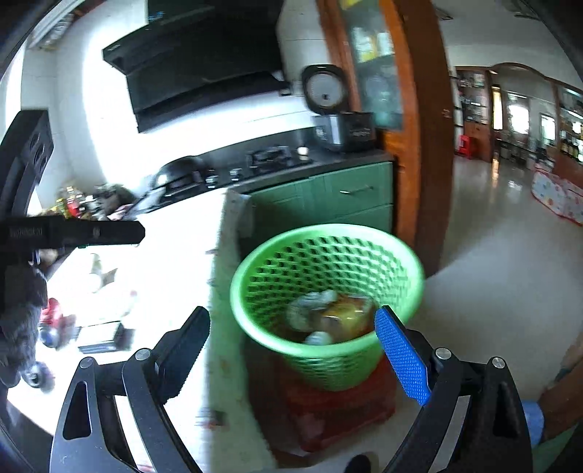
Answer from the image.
Q: distance camera the basket located at (x=254, y=291)
Give it in cm. If something is missing from the image, reply "null".
A: 35.3cm
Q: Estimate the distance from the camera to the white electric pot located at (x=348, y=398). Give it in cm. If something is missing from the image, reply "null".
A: null
Q: Give the 3D distance separating the surface at (x=323, y=397) and the surface at (x=454, y=264). Give it in cm.
A: 136.3cm
Q: overexposed tabletop visible?
A: yes
